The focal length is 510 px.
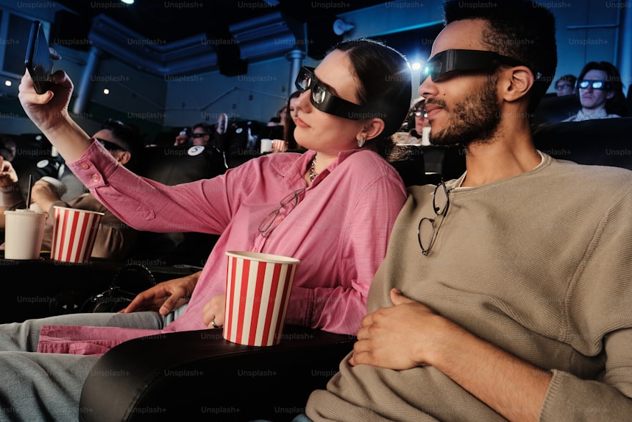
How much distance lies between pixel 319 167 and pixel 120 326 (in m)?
0.66

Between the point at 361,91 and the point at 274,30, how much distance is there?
7.90m

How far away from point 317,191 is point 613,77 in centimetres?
311

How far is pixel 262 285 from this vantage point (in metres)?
0.88

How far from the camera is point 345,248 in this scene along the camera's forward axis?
1.17m

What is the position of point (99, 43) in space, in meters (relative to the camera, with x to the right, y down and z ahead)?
(-4.21, -3.25, 10.06)

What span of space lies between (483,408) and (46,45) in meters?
1.23

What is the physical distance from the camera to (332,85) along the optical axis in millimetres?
1285

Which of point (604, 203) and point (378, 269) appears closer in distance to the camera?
point (604, 203)

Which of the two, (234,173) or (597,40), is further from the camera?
(597,40)

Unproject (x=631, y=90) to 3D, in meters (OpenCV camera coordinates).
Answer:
(2.96, -1.13, 4.70)

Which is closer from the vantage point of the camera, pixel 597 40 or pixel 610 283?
pixel 610 283

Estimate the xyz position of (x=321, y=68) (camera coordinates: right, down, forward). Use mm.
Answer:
(16, -371, 1327)

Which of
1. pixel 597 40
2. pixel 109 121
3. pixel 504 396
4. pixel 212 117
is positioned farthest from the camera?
pixel 212 117

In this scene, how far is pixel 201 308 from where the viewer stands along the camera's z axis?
125 cm

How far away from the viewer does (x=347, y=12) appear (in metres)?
8.16

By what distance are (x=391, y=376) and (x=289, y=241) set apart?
0.42m

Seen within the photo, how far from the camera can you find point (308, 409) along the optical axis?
0.87 meters

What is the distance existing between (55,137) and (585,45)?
6.28m

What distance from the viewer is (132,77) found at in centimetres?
1100

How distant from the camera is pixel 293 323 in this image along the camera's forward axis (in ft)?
3.55

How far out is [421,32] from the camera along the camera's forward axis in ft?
23.9

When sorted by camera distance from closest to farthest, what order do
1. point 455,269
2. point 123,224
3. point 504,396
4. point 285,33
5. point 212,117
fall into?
point 504,396, point 455,269, point 123,224, point 285,33, point 212,117
